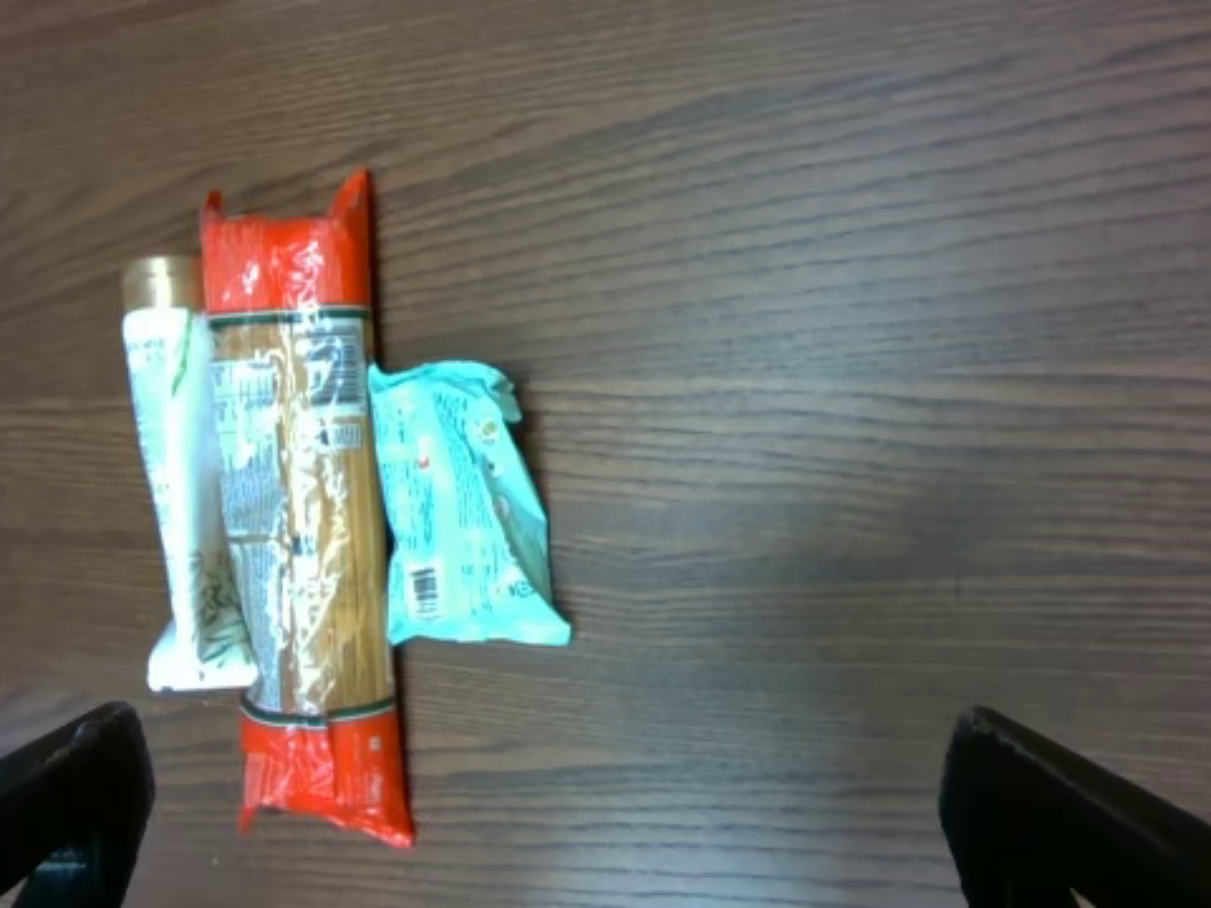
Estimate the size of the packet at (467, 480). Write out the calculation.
Actual span ≈ 12.3 cm
Opposite edges: (459, 362), (479, 639)
Span in pixels = √((479 - 459)² + (639 - 362)²) = 278 px
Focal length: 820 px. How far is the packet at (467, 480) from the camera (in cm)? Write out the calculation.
Depth = focal length · actual span / span in pixels = 820 · 12.3 / 278 = 36.3 cm
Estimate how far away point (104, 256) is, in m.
0.446
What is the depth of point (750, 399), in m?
0.344
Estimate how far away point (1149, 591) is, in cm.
30.1
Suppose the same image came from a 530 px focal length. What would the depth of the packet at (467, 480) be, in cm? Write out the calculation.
Depth = focal length · actual span / span in pixels = 530 · 12.3 / 278 = 23.4 cm
